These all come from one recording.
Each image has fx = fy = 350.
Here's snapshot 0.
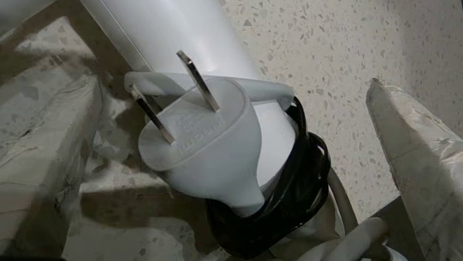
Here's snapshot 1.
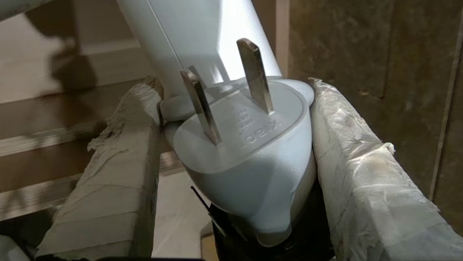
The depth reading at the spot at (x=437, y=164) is 0.418 meters.
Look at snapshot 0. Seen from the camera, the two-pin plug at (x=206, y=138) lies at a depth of 0.084 meters.
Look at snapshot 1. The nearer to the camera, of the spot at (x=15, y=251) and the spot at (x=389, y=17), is the spot at (x=389, y=17).
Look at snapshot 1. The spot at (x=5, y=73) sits 0.432 meters from the camera.
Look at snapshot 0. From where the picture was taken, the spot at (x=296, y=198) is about 0.121 meters away.
